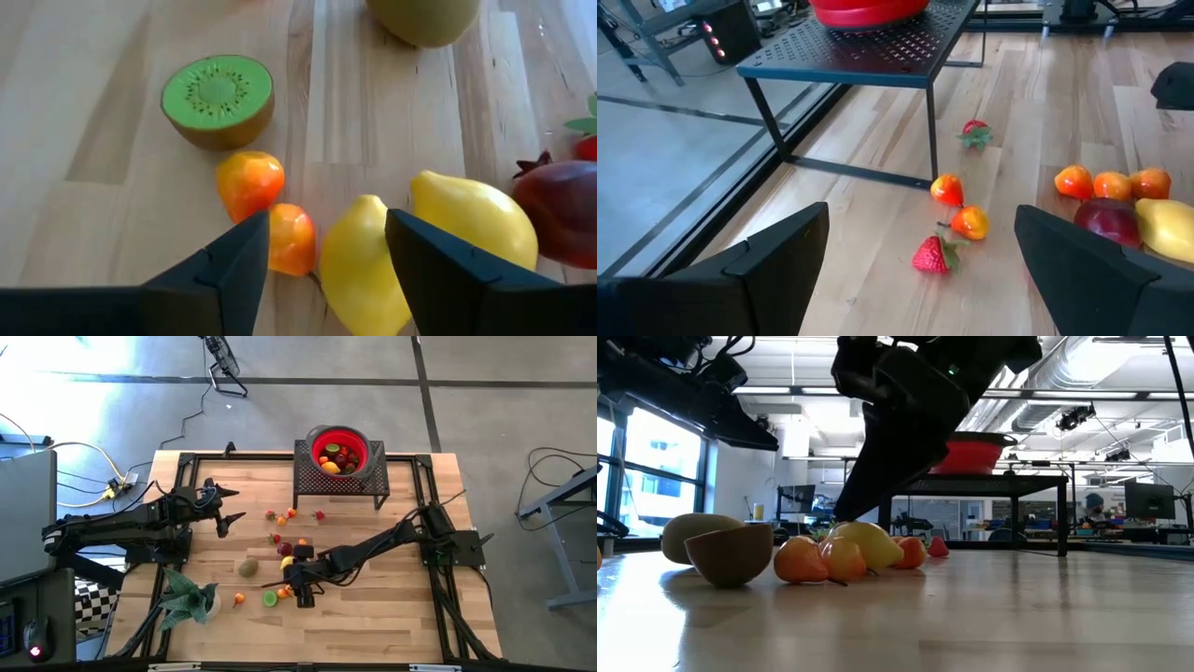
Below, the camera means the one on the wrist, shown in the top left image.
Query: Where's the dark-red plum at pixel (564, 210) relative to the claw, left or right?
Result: right
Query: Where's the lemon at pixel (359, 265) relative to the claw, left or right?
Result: right
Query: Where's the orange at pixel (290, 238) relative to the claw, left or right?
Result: left
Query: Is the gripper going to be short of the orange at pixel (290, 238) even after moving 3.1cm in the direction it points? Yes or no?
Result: no
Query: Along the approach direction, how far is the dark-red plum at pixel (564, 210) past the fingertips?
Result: 0.5in
